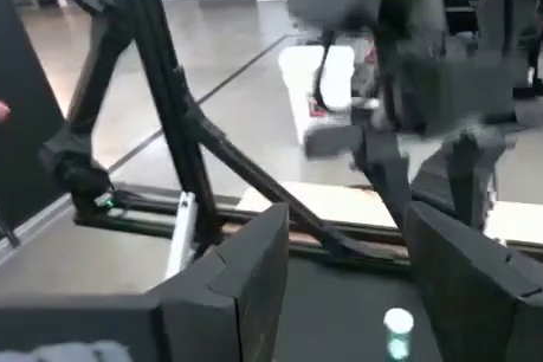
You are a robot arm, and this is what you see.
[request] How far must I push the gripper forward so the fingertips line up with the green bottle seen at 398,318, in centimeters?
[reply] Approximately 22.1 cm.
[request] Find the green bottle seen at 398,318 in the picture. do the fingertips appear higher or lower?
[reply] Higher.
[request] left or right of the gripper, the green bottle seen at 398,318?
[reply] Right.
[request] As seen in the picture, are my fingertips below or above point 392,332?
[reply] Above.
